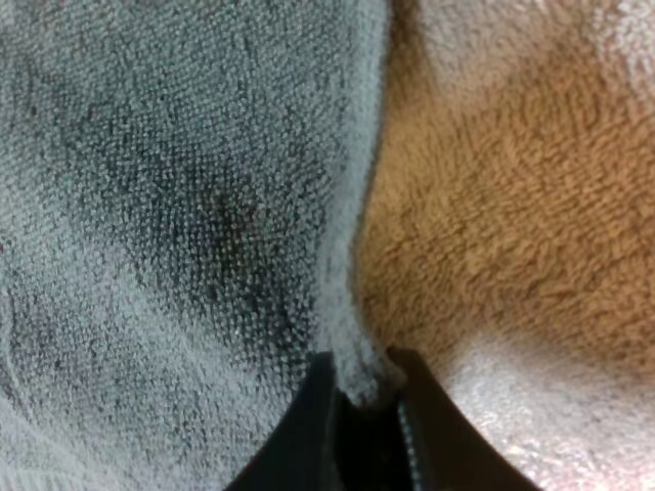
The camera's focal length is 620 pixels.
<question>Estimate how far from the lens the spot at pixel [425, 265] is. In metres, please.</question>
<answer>It's roughly 0.153 metres from the lens.</answer>
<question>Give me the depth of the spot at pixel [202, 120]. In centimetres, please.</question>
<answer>14.5 centimetres from the camera.</answer>
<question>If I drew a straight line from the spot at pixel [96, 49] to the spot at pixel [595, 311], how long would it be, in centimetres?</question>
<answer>Approximately 13.2 centimetres.</answer>
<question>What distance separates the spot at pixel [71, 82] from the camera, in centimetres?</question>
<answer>15.7 centimetres or so.</answer>
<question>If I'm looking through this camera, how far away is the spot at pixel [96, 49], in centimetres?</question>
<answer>15.2 centimetres or so.</answer>
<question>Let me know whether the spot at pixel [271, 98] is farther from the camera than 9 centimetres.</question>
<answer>yep</answer>
